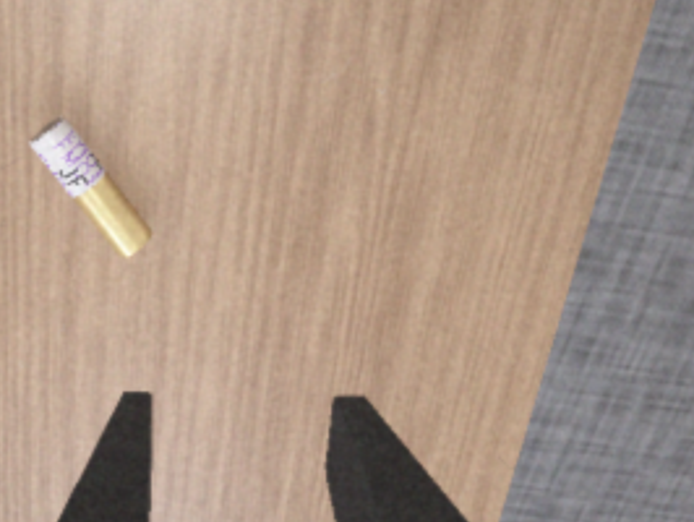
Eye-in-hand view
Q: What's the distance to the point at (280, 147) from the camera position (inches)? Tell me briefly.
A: I'd say 10.4 inches.
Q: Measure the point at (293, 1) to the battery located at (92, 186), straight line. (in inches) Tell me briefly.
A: About 3.4 inches apart.
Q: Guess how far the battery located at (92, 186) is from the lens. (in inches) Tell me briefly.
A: Looks like 9.5 inches.
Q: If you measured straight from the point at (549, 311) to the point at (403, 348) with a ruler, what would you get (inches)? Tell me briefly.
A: Approximately 2.1 inches.
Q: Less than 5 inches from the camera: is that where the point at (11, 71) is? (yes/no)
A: no
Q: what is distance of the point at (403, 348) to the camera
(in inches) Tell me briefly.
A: Close to 12.2 inches.
